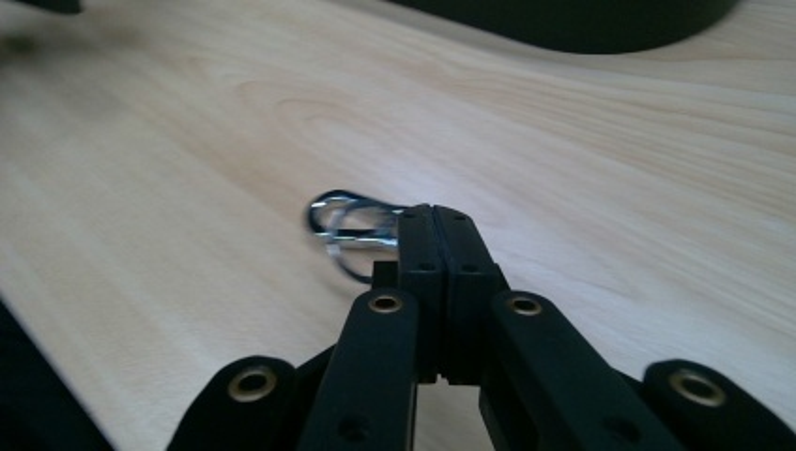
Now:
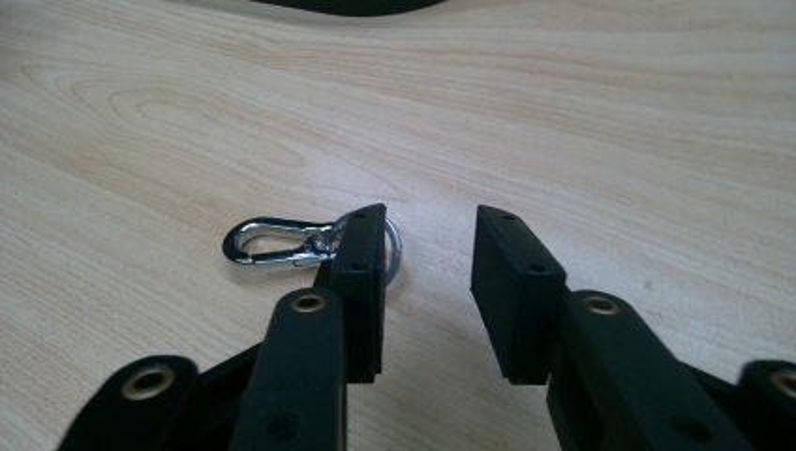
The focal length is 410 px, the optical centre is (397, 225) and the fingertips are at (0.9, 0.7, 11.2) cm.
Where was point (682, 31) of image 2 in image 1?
out of view
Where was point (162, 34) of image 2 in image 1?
[333, 42]
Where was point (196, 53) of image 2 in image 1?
[371, 68]
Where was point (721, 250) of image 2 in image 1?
out of view
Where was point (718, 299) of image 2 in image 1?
out of view
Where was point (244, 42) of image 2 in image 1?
[425, 63]
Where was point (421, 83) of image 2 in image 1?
[641, 146]
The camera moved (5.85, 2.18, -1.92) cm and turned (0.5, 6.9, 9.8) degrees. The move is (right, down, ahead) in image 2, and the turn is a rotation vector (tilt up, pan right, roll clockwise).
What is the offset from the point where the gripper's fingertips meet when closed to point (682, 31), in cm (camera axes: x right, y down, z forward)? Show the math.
Match in image 1: out of view, so can't triangulate
Depth by eye ~ 18.3 cm
Right of the camera ~ 12.9 cm
Down from the camera ~ -8.8 cm
Offset = (right, down, depth) - fingertips = (12.9, -8.8, 18.3) - (0.9, 0.7, 11.2) = (12.0, -9.5, 7.1) cm
Between the fingers? no
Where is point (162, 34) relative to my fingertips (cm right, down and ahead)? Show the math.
Match in image 1: (333, 42)
Lens distortion: small
With the camera's turn undone = (333, 42) rotated by (-0.5, -6.9, -9.8) degrees = (251, 59)
Parallax in x = 251 - 162 = 89 px
Pixels from centre = 251 - 397 = -146 px
Depth = (focal length * move right - pixels from centre * move ahead) / parallax = (410 * 5.85 - (-146) * (-1.92)) / 89 = (2398.5 - 280.32) / 89 = 2118.18 / 89 = 23.8 cm
Right of the camera ~ -13.8 cm
Down from the camera ~ -11.2 cm
Offset = (right, down, depth) - fingertips = (-13.8, -11.2, 23.8) - (0.9, 0.7, 11.2) = (-14.7, -11.9, 12.6) cm
Between the fingers? no
